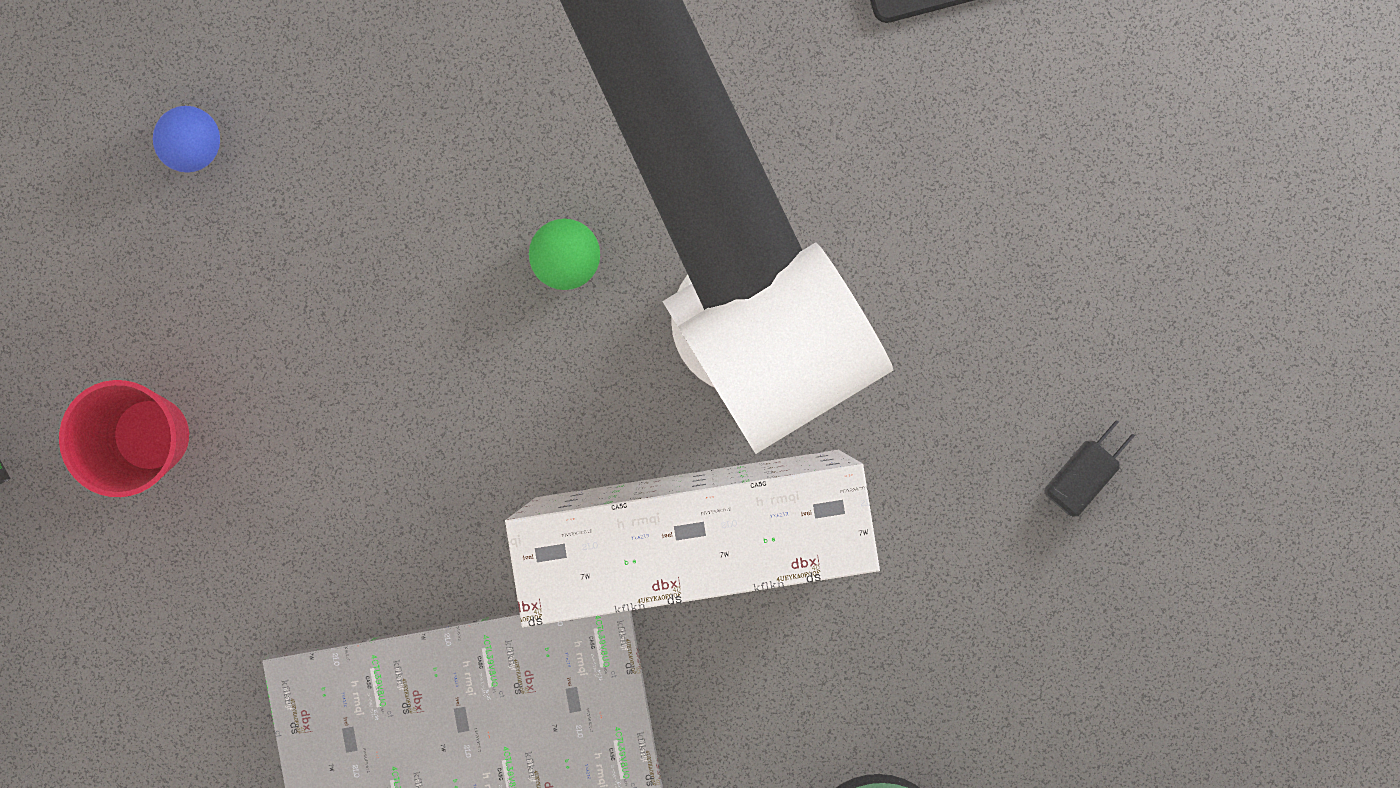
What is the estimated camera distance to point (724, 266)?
1.30 m

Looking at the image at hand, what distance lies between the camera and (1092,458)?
1745 millimetres

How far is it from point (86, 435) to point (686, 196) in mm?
548

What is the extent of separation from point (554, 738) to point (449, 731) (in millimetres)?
63

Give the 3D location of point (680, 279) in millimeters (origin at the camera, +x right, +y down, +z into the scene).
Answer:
(-12, -69, 1770)

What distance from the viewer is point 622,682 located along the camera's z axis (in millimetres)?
1745

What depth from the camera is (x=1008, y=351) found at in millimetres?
1770

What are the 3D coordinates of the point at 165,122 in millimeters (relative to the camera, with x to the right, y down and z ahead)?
(-318, -161, 1734)

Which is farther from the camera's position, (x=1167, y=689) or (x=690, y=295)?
(x=1167, y=689)

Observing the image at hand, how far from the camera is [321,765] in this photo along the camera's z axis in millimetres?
1745

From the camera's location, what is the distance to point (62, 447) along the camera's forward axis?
5.482 feet

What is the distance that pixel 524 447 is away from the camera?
177.1 centimetres

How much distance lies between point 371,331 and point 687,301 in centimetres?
22.4

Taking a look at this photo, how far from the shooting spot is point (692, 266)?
1311 mm

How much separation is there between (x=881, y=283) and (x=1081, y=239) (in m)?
0.12
